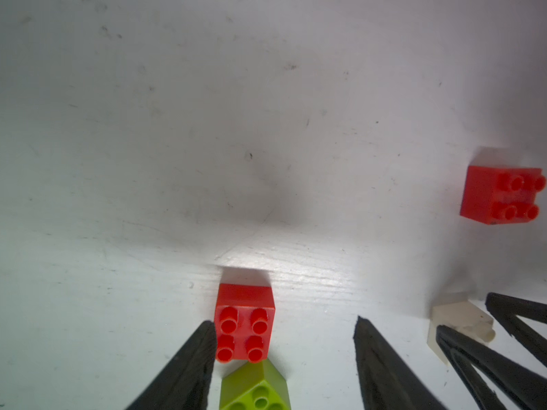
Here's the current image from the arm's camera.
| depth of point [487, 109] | 5 in |
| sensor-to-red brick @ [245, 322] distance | 5 in |
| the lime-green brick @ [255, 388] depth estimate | 5 in |
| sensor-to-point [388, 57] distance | 5 in |
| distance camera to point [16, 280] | 5 in |
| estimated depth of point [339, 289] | 6 in |
